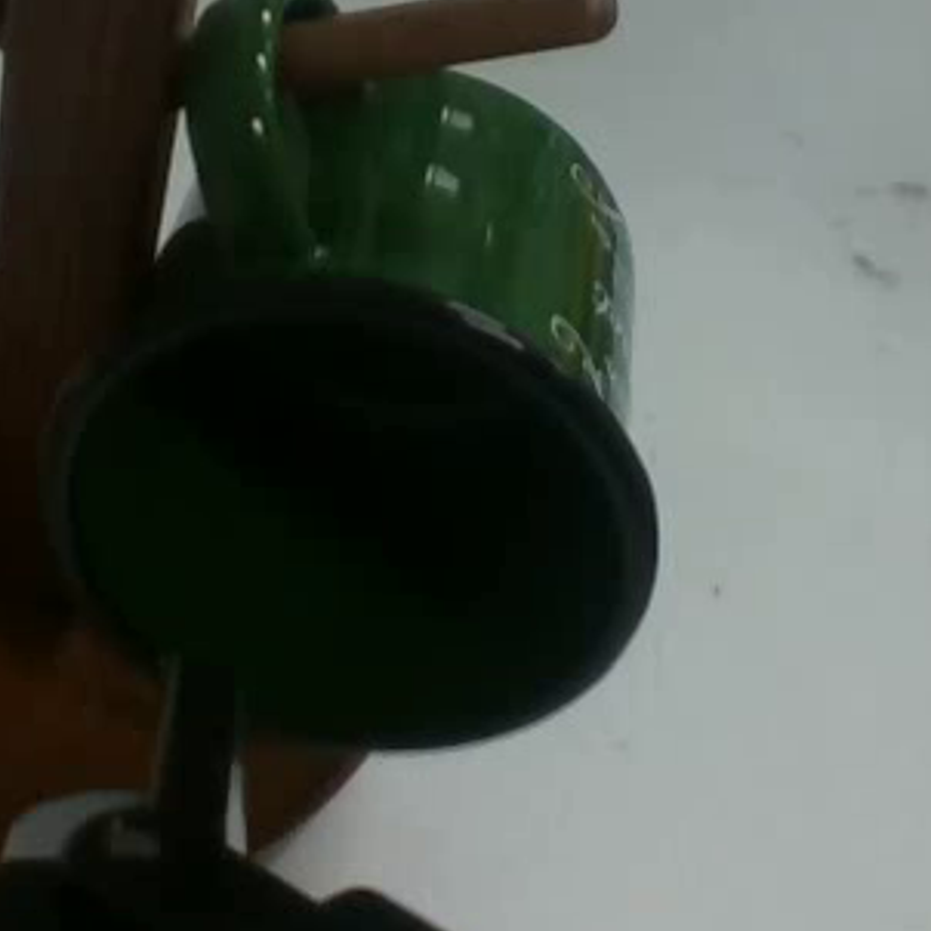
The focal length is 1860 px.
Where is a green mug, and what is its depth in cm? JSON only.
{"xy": [365, 467], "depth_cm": 32.5}
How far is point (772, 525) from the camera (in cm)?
42.8
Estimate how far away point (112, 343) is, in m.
0.266
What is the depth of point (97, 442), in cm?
28.7
